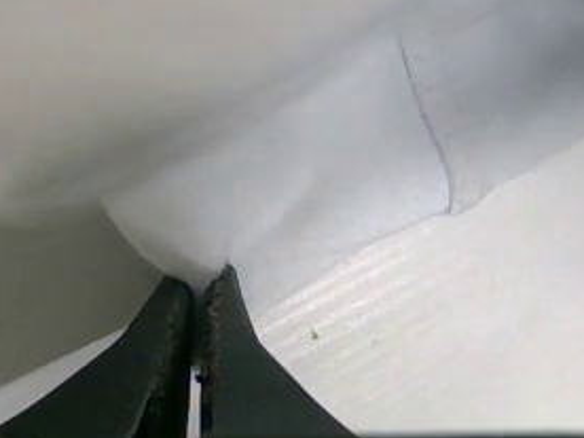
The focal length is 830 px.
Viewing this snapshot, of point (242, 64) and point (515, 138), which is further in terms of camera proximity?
point (515, 138)

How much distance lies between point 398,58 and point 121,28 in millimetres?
55

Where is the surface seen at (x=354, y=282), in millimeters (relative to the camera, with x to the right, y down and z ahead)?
(13, 13, 177)

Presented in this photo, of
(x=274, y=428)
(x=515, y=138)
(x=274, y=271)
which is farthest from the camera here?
(x=515, y=138)

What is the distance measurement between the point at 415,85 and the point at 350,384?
0.227 ft

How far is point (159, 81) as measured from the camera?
129 millimetres

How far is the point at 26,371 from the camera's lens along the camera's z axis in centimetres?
13.9

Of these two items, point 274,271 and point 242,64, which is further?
point 274,271

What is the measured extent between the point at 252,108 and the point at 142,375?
0.060 meters

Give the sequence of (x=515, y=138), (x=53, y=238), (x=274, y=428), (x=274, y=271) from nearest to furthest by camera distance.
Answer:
(x=274, y=428) < (x=53, y=238) < (x=274, y=271) < (x=515, y=138)

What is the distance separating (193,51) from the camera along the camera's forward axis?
0.130 meters

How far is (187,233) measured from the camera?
14.7cm

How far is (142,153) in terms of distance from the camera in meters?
0.133

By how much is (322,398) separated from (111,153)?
0.082 m

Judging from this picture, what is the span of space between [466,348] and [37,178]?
0.399ft

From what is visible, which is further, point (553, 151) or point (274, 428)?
point (553, 151)

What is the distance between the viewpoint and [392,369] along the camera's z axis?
195 millimetres

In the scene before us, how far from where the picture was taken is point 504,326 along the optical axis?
214mm

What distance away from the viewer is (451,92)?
166 mm

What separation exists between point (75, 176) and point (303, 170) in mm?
44

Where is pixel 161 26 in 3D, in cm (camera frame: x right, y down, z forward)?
(-2.0, -2.9, 12.5)

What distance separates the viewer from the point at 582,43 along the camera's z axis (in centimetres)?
18.4

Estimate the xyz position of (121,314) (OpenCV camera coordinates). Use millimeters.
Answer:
(-30, 17, 146)
